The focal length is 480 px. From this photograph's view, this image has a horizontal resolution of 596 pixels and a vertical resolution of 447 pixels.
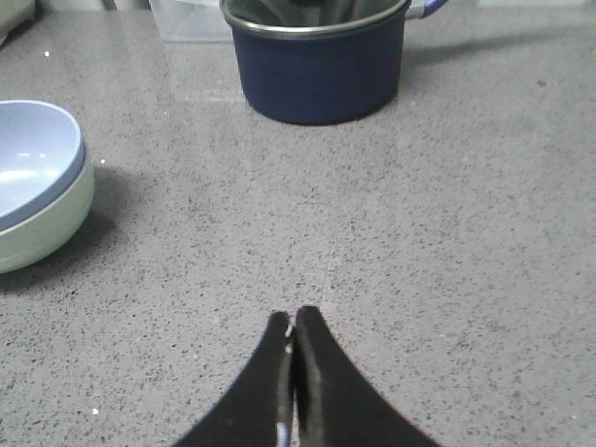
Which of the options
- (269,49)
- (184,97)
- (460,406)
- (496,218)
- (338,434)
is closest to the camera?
(338,434)

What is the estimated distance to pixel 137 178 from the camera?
15.89 inches

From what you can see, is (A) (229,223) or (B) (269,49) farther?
(B) (269,49)

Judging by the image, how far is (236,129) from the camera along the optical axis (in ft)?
1.457

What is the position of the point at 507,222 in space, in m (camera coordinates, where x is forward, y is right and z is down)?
(0.335, 0.144, -0.001)

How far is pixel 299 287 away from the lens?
0.308m

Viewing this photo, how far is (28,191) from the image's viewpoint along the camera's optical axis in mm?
376

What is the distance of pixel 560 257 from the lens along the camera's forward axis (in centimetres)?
31.0

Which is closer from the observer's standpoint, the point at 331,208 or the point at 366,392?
the point at 366,392

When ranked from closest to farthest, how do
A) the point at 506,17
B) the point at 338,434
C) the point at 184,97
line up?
the point at 338,434 < the point at 184,97 < the point at 506,17

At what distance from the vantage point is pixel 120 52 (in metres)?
0.585

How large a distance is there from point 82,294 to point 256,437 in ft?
0.941

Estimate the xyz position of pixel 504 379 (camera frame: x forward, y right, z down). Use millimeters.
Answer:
(255, 107, 81)

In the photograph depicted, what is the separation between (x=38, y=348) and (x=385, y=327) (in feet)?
0.683

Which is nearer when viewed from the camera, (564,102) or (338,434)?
(338,434)

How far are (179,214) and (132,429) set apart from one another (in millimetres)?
162

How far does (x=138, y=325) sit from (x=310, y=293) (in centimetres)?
10.8

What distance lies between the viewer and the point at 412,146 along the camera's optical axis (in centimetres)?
40.5

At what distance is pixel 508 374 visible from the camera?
257 millimetres

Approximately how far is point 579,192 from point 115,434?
340 mm

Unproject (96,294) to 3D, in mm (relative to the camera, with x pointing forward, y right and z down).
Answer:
(316, -132, 47)

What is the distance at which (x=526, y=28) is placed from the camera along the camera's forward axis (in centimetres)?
54.6

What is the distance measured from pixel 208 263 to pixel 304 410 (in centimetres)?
25.1
